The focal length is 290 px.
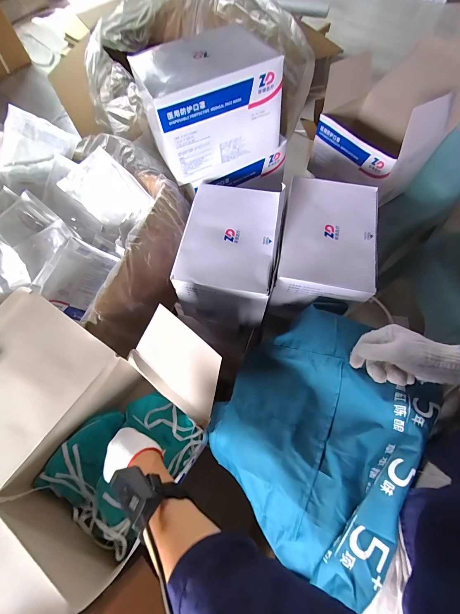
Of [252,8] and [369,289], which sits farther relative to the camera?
[252,8]

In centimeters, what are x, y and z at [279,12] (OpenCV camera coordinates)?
(13.9, -82.9, 80.8)

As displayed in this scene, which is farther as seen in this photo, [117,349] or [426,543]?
[117,349]

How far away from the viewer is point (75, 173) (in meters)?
0.59

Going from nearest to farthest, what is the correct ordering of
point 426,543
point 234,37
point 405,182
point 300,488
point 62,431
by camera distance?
point 426,543
point 300,488
point 62,431
point 234,37
point 405,182

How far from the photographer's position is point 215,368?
1.459 ft

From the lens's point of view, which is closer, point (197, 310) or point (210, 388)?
point (210, 388)

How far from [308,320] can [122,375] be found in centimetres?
37.1

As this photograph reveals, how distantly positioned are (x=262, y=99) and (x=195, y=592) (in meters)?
0.74

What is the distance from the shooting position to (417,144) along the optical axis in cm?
83.1

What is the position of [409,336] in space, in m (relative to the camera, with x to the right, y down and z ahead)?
(0.276, 0.046, 0.441)

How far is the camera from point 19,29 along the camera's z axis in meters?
1.82

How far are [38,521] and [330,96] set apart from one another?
1.30m

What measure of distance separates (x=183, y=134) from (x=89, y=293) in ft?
1.22

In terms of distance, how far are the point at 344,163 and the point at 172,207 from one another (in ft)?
1.79

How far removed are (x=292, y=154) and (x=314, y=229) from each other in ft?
3.83

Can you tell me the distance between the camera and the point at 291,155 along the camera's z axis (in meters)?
1.57

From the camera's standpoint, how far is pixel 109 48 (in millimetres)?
892

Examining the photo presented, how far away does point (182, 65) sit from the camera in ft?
1.84

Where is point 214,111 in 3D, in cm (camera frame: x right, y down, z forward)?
(-3.0, -38.0, 55.8)

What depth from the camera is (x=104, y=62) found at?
2.753 feet

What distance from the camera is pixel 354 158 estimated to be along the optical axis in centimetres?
80.8

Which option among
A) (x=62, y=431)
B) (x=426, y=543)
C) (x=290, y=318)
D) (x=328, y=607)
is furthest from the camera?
(x=290, y=318)
